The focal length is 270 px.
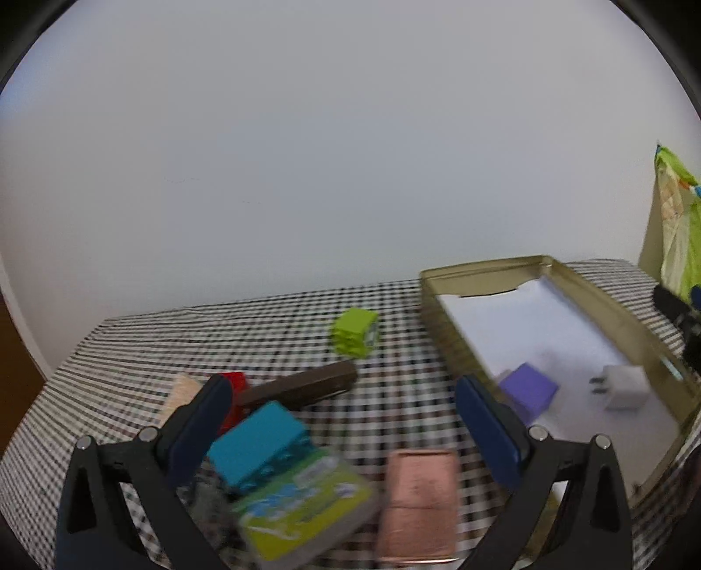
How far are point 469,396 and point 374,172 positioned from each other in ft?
0.959

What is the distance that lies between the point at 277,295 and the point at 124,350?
0.922ft

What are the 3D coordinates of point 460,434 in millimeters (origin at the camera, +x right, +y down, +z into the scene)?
(85, 102, 167)

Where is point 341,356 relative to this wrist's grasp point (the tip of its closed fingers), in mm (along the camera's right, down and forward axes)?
(-2, 27, 137)

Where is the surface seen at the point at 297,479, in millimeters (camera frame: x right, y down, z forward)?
(-27, 108, 131)

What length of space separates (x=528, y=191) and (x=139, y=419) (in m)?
0.578

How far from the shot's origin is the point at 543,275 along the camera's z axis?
0.954 ft

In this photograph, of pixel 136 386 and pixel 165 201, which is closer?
pixel 136 386

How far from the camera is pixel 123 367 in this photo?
288 mm

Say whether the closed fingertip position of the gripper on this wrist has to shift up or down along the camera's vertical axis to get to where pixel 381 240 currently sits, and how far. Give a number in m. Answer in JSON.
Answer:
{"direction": "up", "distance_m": 0.109}

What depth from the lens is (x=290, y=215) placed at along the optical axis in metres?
0.341

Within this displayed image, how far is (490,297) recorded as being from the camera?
0.963 ft

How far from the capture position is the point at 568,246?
0.347 m

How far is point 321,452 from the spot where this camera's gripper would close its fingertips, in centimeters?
6.7

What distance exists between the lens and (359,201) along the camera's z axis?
331 millimetres

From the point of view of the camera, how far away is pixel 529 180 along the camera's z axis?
0.300 m

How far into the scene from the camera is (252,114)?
0.886 ft

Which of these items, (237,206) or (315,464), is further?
(237,206)

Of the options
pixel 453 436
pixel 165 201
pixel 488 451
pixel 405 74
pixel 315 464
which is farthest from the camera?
pixel 165 201

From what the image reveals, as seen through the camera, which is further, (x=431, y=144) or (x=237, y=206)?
(x=237, y=206)

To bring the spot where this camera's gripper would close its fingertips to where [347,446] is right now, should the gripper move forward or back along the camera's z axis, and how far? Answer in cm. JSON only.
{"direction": "forward", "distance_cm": 4.6}

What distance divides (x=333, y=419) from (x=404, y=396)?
0.062 metres

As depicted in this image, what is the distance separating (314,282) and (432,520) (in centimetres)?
32.9

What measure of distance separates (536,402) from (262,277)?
364 mm

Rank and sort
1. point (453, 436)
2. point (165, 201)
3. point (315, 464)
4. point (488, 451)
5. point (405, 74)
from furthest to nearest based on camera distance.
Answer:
point (165, 201) → point (405, 74) → point (453, 436) → point (315, 464) → point (488, 451)

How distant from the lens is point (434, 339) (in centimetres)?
25.5

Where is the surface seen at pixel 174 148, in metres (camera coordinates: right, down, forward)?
(-0.239, -0.207, 0.284)
